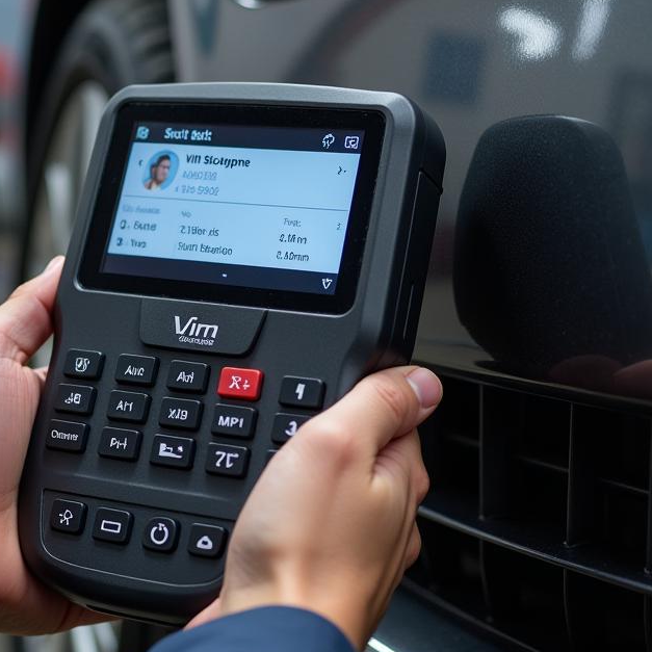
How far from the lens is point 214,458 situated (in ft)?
2.23

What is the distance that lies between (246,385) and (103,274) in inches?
6.4

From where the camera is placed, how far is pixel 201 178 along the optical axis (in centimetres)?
78

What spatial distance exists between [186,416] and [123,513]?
7 cm

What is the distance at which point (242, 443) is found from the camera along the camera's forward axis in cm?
67

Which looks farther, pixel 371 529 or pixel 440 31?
pixel 440 31

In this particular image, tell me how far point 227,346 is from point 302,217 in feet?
0.31

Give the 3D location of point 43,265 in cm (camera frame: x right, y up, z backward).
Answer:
(-35, 7, -144)

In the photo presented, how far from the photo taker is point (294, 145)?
74cm

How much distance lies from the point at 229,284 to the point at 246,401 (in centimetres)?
9

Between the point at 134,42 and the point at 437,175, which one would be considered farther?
the point at 134,42

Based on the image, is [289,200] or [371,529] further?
[289,200]

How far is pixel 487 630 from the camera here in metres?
0.77

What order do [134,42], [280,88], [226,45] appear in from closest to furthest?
[280,88] → [226,45] → [134,42]

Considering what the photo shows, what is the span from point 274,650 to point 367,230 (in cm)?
28

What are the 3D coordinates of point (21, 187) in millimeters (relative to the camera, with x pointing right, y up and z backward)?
(-473, 215, -1805)

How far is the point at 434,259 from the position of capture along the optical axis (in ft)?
2.47

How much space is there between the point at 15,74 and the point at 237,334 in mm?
1148

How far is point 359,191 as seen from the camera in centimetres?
70

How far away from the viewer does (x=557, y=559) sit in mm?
689

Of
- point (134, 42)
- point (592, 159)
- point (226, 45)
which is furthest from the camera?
point (134, 42)

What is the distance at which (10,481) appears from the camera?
802 mm

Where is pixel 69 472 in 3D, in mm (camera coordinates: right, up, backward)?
(-161, -92, -732)
